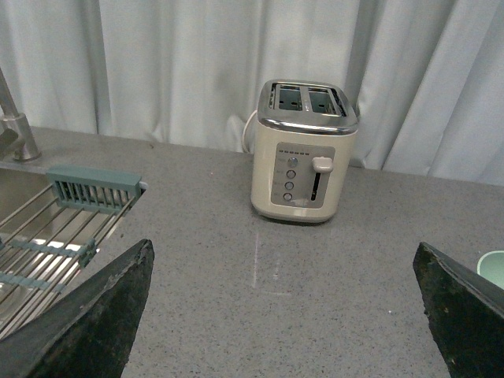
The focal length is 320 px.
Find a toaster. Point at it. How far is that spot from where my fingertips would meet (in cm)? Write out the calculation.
Where the fingertips would meet: pixel (283, 250), depth: about 10.2 cm
Toaster: pixel (305, 121), depth: about 44.3 cm
Ahead = object depth - fingertip depth = 44.3 - 10.2 = 34.1 cm
Right of the fingertips: about 6.5 cm
Down from the fingertips: about -12.0 cm
Straight-line distance = sqrt(ahead^2 + right^2 + down^2) = sqrt(34.1^2 + 6.5^2 + (-12.0)^2) = 36.7 cm
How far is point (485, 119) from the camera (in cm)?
62.5
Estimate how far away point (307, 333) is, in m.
0.376
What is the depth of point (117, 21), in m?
0.627
